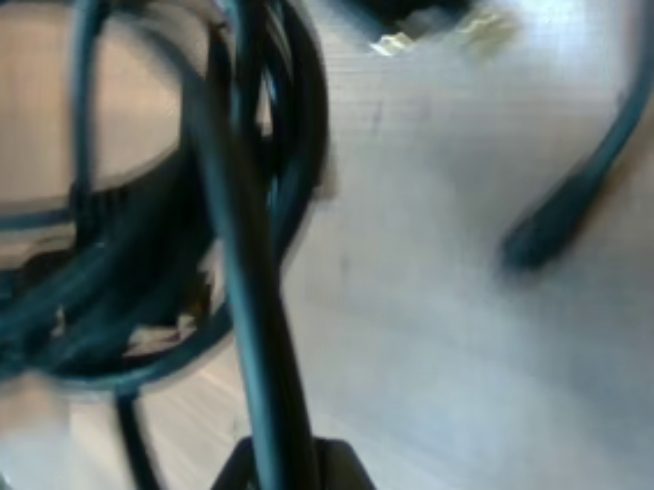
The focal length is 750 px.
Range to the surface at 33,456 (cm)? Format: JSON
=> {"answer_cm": 71.9}
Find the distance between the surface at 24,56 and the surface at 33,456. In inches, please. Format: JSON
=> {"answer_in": 15.0}
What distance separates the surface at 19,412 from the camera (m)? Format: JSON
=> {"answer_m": 0.734}
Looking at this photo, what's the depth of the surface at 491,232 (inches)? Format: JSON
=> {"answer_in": 9.9}
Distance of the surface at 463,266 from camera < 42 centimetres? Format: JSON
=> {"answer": true}
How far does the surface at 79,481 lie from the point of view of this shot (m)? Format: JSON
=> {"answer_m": 0.622}
